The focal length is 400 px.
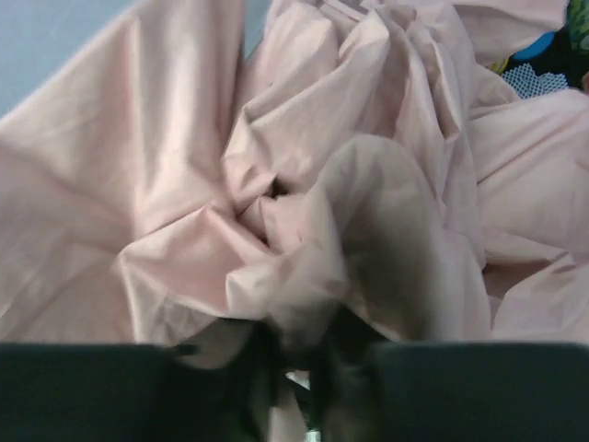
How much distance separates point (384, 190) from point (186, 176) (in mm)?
70

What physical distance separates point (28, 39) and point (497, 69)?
0.54 metres

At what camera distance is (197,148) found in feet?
0.47

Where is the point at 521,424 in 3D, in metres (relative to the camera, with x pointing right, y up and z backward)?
(0.017, -0.015, -0.030)

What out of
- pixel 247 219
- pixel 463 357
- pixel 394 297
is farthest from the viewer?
pixel 247 219

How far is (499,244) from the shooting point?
5.99 inches

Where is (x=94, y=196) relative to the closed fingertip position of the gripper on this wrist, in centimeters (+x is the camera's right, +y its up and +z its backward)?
(-7.9, 3.0, -1.0)

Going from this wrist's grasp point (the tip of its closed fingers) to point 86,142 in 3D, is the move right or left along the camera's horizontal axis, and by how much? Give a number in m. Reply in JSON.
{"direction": "left", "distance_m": 0.079}

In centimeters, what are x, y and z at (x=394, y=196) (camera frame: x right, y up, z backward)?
(2.8, 0.7, -11.3)

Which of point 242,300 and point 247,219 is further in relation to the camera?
point 247,219

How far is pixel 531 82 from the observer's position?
36.5 centimetres

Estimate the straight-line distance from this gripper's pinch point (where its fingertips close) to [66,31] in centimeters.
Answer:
53.0

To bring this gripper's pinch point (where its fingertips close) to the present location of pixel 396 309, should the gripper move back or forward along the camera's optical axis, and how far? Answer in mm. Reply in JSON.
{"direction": "back", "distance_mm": 32}

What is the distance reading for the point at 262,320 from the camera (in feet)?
0.30

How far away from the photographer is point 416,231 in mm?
112

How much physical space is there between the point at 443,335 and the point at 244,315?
0.06 m

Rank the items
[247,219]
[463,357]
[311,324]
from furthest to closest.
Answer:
[247,219], [311,324], [463,357]

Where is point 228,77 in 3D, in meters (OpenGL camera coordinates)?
(-0.025, 0.054, -0.149)

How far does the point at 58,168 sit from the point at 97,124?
2.3cm

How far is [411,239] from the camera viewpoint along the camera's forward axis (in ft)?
0.37

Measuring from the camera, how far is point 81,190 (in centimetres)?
15.7

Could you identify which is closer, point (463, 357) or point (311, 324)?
point (463, 357)

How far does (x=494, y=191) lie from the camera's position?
0.15 metres

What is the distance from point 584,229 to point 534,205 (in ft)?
0.07

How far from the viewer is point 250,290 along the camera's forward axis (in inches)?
3.89

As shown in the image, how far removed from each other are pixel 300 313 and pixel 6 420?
0.07 metres

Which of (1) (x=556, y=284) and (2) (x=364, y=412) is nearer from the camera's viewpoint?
(2) (x=364, y=412)
